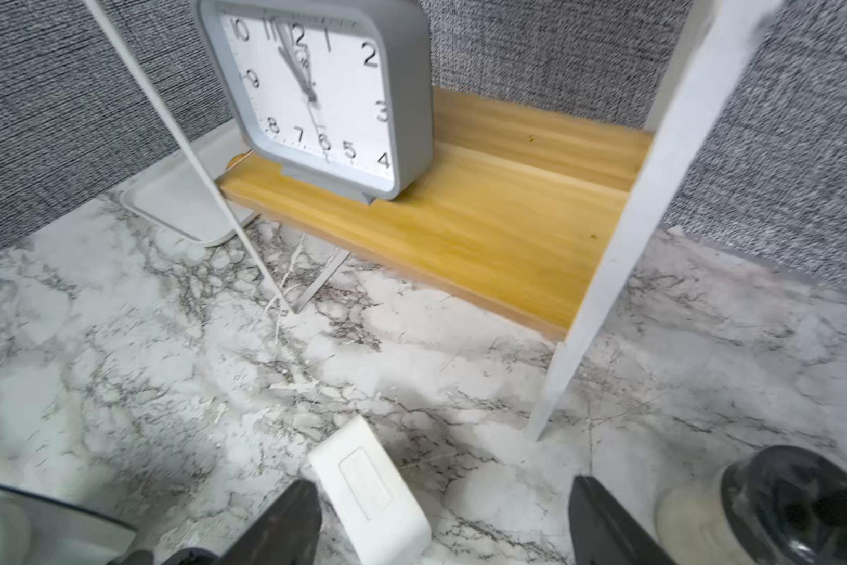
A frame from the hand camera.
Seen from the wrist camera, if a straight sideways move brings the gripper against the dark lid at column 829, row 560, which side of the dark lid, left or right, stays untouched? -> right
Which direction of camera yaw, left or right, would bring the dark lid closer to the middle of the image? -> right
